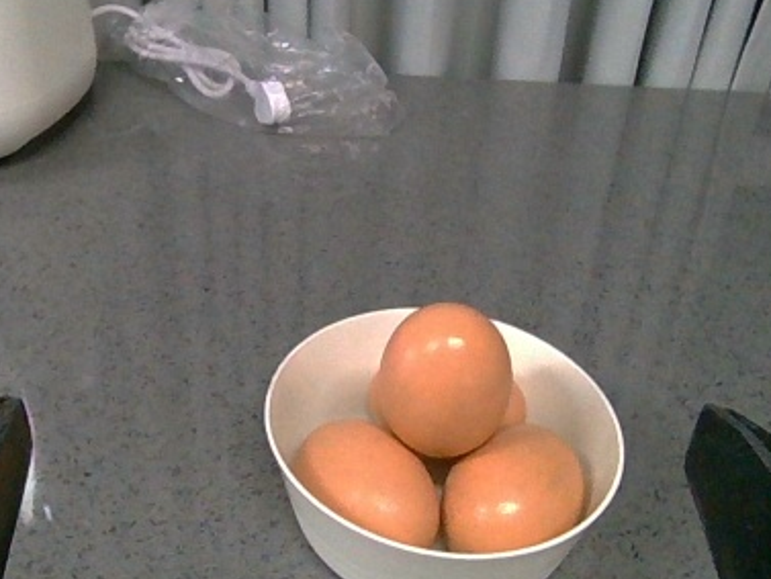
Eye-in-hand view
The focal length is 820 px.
**Question:** What's the forward offset of the white bowl @ (442, 571) from the fingertips along the tool axis? Answer in centimeters. Tell me briefly.
**Answer:** 8.1 cm.

**Question:** Does the white bowl @ (442, 571) appear on the left or right relative to the tool tip? Tell me briefly.
**Answer:** Right, I think.

